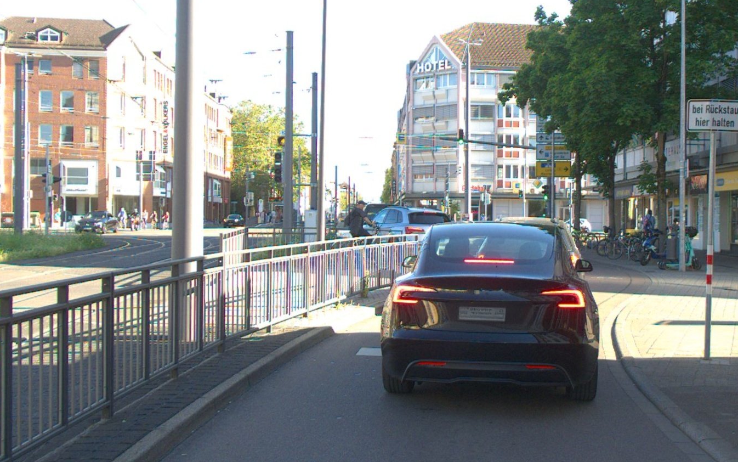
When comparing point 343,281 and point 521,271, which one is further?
point 343,281

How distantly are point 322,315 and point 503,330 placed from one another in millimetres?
5527

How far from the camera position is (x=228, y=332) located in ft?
29.8

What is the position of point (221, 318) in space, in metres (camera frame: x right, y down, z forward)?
(-1.45, 0.82, 8.86)

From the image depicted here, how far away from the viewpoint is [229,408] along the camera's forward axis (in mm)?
6977

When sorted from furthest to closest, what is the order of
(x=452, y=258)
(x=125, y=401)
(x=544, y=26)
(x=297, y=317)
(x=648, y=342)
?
(x=544, y=26), (x=297, y=317), (x=648, y=342), (x=452, y=258), (x=125, y=401)

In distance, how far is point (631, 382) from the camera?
8258 mm

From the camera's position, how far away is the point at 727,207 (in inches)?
1396

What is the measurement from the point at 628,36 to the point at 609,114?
238 centimetres

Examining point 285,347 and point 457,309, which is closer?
point 457,309

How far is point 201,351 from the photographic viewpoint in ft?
27.0

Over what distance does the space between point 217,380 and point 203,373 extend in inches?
10.4

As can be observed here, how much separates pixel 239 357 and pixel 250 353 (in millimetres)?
219

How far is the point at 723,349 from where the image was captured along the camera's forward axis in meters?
9.95

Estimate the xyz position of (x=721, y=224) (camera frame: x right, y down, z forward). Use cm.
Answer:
(1448, -23, 3546)

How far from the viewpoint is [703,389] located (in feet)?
25.2

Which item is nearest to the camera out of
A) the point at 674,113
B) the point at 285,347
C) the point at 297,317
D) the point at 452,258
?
the point at 452,258

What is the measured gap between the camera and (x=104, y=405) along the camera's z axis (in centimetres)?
602

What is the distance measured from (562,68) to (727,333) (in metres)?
26.7

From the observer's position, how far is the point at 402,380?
7144mm

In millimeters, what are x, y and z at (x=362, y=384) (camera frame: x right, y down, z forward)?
(-53, 1325, 8080)

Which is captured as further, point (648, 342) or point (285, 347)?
point (648, 342)

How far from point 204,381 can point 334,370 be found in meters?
1.58
